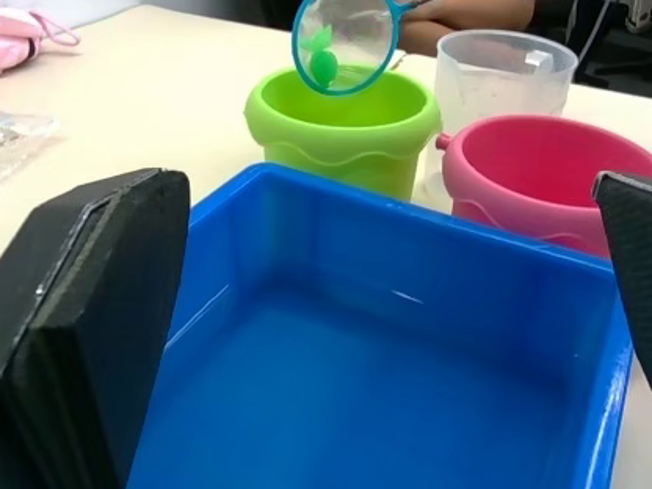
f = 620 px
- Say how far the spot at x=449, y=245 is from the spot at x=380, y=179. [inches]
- about 3.5 inches
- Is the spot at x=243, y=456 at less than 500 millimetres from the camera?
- yes
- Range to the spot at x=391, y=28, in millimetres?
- about 369 millimetres
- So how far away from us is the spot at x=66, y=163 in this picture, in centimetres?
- about 46.8 centimetres
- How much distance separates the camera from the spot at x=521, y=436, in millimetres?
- about 257 millimetres
